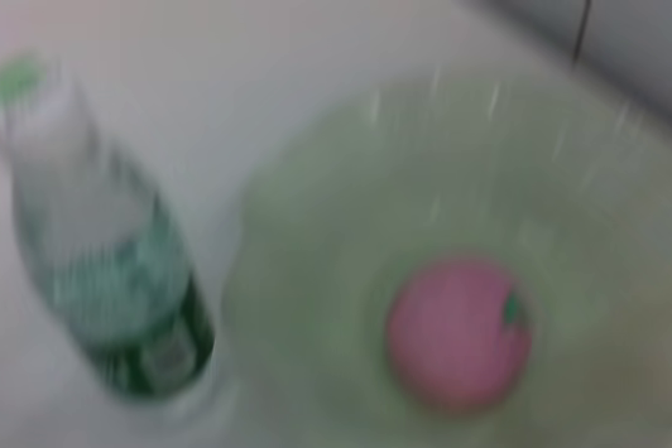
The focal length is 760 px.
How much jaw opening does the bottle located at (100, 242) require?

approximately 0.056 metres

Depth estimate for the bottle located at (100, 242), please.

approximately 0.272 metres

